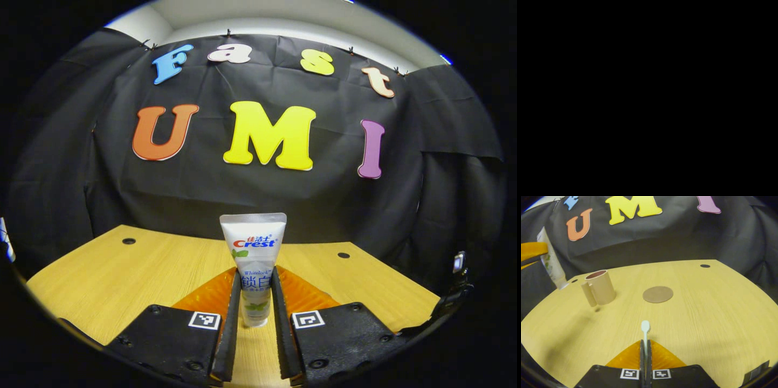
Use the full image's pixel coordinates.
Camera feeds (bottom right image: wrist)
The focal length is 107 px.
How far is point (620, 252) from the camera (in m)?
0.638
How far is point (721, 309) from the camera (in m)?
0.224
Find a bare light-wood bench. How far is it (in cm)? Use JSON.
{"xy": [700, 310], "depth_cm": 24.0}
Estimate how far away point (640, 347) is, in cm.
11.8
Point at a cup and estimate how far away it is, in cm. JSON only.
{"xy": [599, 287], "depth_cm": 29.4}
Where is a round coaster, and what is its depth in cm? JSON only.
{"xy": [657, 294], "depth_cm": 33.4}
